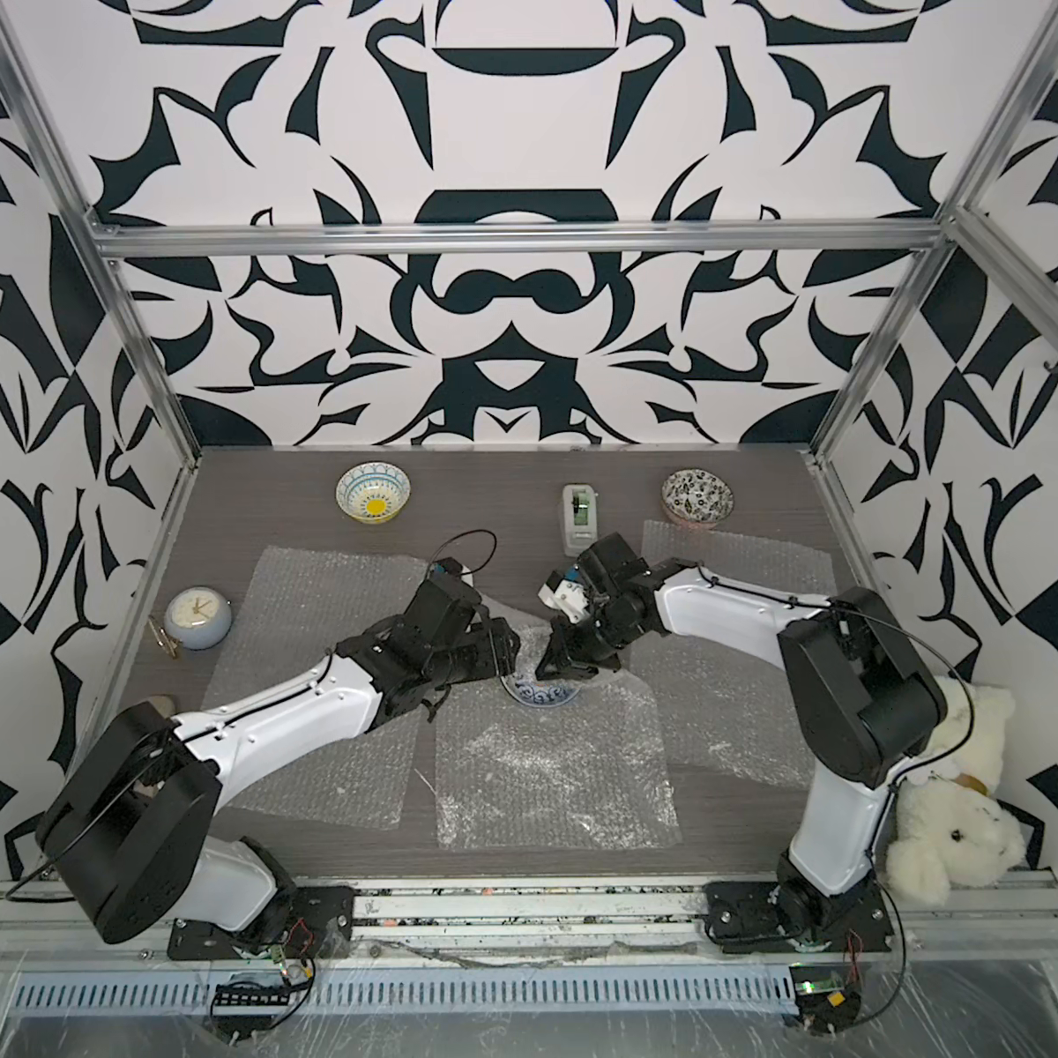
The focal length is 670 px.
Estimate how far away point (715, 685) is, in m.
0.934
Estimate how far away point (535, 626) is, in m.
0.933
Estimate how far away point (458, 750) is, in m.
0.875
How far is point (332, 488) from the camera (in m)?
1.097
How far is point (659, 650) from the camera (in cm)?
97.0
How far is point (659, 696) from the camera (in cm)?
92.0
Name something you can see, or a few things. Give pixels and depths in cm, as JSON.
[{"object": "yellow centre patterned bowl", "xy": [368, 492], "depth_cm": 114.3}]
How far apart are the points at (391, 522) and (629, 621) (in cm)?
49.3
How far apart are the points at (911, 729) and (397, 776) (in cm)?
58.1
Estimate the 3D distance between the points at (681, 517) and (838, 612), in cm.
55.0
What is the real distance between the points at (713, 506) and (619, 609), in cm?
45.9
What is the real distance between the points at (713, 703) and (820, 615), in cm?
41.8
